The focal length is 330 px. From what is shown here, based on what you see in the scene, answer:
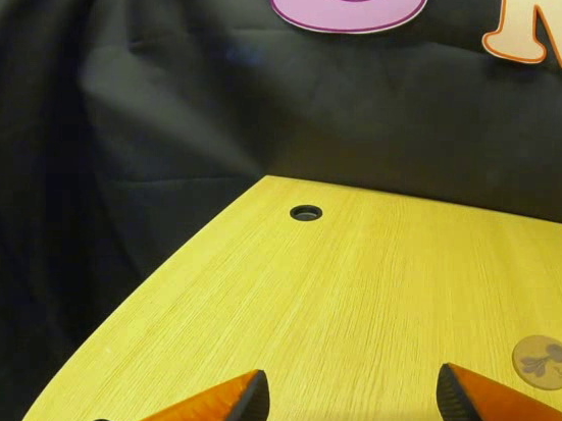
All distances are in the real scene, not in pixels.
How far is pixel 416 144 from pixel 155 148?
0.512 m

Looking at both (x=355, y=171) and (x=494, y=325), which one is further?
(x=355, y=171)

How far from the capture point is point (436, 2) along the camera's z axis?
0.385 metres

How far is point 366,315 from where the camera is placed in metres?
0.353

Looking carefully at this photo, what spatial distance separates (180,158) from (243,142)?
0.138 m

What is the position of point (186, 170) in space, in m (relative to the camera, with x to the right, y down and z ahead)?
(-0.202, -0.096, 0.664)

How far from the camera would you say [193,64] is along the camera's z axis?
56.2 cm

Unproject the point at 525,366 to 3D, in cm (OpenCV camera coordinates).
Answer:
(25.7, 19.3, 24.1)

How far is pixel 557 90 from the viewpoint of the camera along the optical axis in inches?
14.99

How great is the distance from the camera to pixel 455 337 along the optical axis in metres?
0.302

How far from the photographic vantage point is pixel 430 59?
1.468ft

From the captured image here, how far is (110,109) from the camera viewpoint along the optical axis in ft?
1.935

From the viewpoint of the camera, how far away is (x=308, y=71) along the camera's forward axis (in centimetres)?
52.8

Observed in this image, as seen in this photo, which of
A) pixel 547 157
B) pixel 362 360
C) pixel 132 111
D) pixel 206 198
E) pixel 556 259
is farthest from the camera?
pixel 206 198

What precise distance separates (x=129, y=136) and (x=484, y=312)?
723mm

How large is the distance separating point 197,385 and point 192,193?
19.37 inches

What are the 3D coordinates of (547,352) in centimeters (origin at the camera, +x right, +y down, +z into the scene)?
(30.1, 18.7, 25.0)

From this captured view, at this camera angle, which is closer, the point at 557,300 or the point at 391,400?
the point at 391,400

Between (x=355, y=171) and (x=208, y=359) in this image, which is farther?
(x=355, y=171)

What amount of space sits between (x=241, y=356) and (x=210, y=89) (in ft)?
1.721

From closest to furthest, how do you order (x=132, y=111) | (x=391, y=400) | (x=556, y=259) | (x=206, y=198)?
1. (x=391, y=400)
2. (x=556, y=259)
3. (x=132, y=111)
4. (x=206, y=198)

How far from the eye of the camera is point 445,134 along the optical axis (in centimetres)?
51.1

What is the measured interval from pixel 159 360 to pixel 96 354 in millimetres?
85
